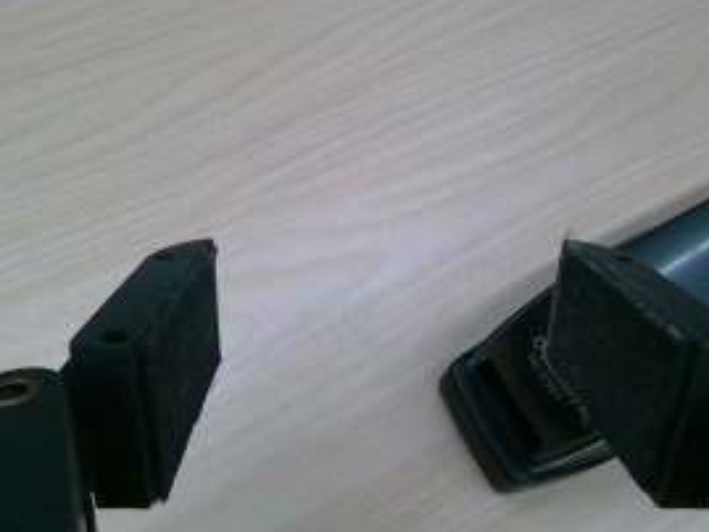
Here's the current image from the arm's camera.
Distance of the point at 586,435 from the lens, in cm? Return JSON.
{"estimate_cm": 16.3}
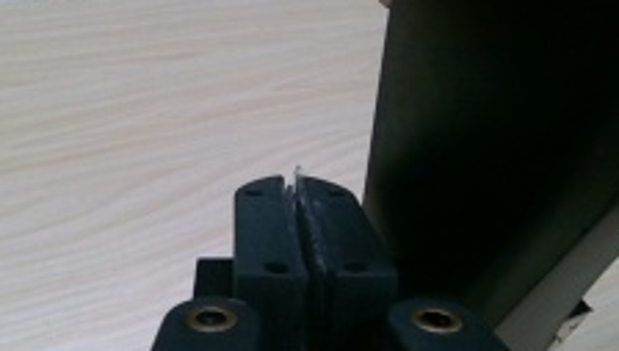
Distance of the point at 70,134 from the lens, in cm? Return JSON.
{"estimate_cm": 35.7}
